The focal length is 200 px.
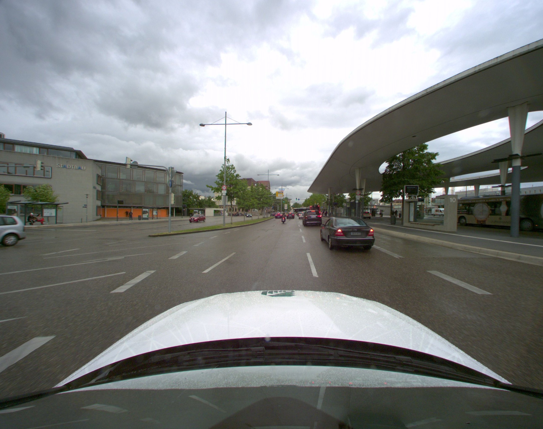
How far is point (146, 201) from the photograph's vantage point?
55202 millimetres

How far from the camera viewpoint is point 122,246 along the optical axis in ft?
33.9

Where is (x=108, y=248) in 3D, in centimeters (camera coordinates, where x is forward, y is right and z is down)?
(935, -766, 162)

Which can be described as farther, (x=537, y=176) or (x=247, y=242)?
(x=537, y=176)

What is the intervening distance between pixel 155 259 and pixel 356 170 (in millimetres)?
26107

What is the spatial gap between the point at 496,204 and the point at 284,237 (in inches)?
771

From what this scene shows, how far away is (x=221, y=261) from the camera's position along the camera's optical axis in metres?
6.75

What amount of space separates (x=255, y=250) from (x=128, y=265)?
4.51 meters

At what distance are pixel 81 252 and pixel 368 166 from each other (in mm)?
28546

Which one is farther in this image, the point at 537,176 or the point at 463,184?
the point at 463,184

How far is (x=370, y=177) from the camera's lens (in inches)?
1362

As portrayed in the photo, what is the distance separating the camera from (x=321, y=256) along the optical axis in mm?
7378

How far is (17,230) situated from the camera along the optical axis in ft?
35.6

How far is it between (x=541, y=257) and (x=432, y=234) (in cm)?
606

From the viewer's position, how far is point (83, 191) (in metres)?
37.3

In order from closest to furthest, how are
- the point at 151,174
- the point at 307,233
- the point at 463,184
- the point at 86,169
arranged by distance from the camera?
the point at 307,233, the point at 86,169, the point at 463,184, the point at 151,174

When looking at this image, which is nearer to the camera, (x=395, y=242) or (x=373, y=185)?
(x=395, y=242)

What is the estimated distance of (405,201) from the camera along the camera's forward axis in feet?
62.7

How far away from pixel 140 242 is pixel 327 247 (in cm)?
1048

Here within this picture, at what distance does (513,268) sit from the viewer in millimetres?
5380

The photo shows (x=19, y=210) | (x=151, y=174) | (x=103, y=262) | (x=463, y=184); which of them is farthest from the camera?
(x=151, y=174)

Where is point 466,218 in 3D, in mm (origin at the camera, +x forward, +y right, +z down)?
(21262, 20031, 563)

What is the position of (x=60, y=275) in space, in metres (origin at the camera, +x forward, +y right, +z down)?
(5.24, -5.53, 1.59)
